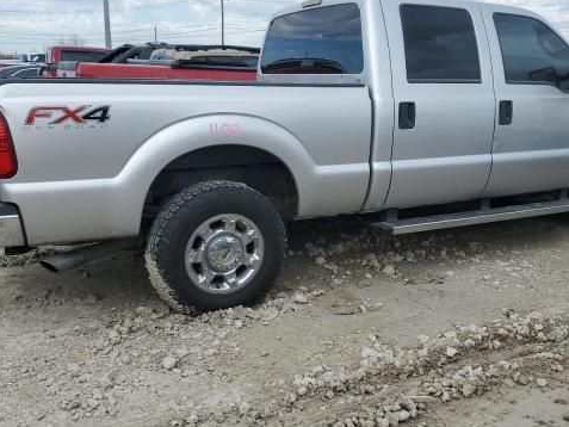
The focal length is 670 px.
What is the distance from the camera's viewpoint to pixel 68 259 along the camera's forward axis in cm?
409

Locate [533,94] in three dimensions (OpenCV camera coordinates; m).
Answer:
(1.97, -0.94, 5.22)

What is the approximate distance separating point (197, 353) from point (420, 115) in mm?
2226

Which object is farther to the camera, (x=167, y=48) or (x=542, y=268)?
(x=167, y=48)

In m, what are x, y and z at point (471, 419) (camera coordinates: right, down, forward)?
(0.87, 0.96, 3.09)

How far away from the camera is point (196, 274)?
412 cm

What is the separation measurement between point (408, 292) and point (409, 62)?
1617 millimetres

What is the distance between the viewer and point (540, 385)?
3375mm

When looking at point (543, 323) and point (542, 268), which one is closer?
point (543, 323)

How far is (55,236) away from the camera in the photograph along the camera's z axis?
384cm

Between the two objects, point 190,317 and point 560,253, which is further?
point 560,253

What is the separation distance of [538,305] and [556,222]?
2.36 m

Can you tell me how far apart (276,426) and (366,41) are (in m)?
2.74

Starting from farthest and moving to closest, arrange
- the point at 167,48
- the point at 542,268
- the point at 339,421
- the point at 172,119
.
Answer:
the point at 167,48 → the point at 542,268 → the point at 172,119 → the point at 339,421

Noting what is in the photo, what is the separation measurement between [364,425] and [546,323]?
64.6 inches

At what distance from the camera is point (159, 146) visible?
3883mm

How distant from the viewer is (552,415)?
10.2 ft

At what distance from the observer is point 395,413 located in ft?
10.2

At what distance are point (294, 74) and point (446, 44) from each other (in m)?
1.21

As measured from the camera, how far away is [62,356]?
12.4ft

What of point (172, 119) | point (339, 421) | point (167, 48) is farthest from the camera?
point (167, 48)

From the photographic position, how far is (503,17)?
17.1ft

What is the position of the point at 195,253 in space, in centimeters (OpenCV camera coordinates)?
(-54, 24, 410)
